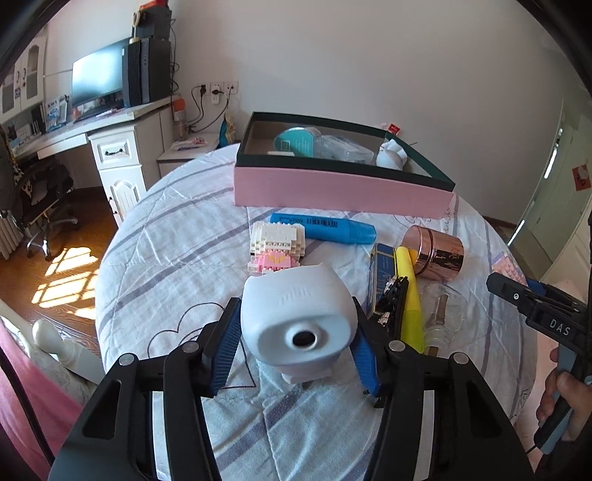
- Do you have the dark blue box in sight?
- Yes
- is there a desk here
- Yes
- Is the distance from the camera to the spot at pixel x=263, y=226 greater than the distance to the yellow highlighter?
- Yes
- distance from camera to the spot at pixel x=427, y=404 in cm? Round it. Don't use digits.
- Ten centimetres
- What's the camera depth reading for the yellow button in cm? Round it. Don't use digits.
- Can't see any yellow button
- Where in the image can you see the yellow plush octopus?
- Not visible
